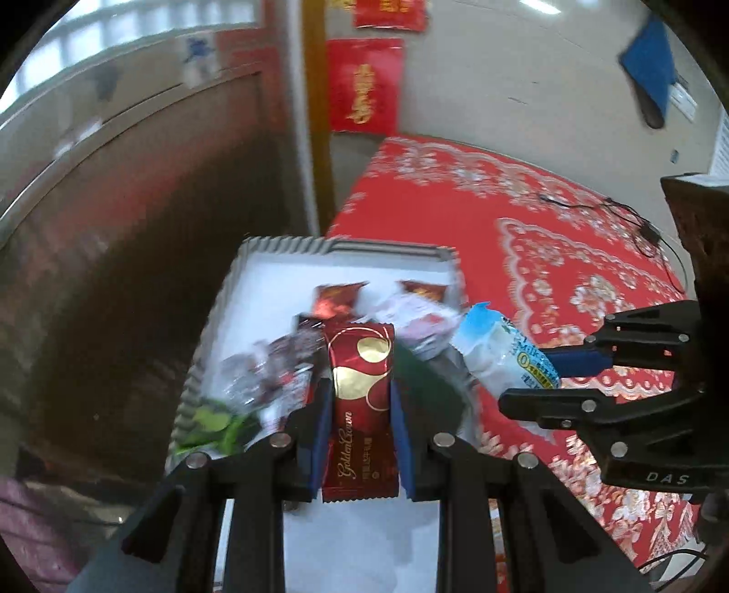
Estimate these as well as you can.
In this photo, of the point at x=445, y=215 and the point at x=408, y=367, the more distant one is the point at x=445, y=215.
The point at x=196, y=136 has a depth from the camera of 27.7 centimeters.
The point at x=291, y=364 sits 18.6 centimeters from the camera.
